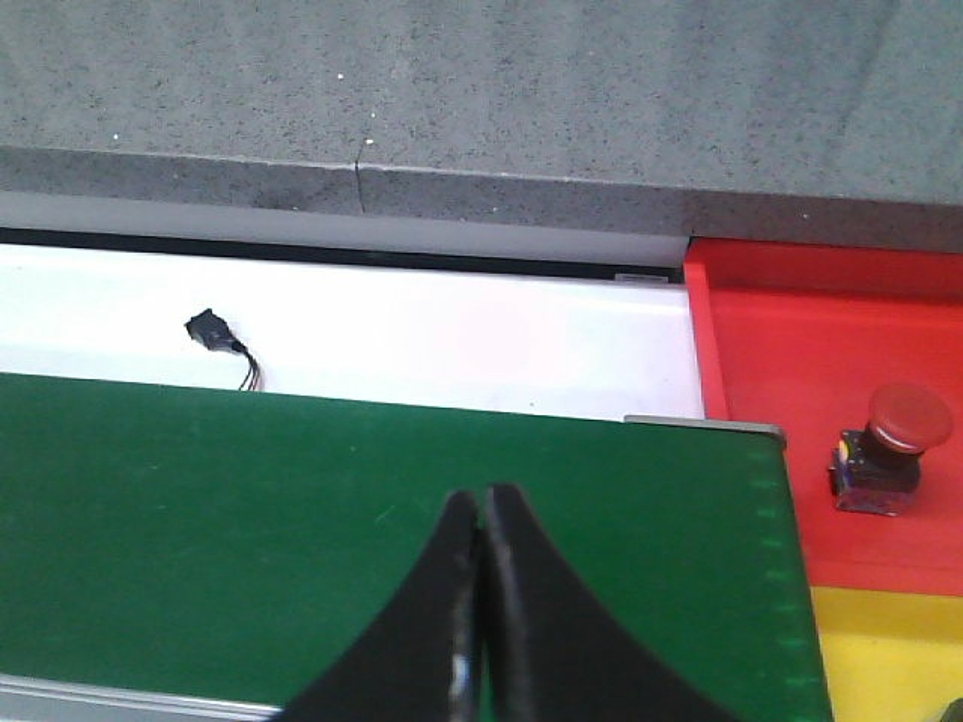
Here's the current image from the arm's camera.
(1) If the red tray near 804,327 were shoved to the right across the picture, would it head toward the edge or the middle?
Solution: the edge
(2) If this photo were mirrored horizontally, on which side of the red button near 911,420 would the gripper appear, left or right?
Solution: right
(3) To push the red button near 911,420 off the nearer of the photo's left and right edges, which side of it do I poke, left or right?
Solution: left
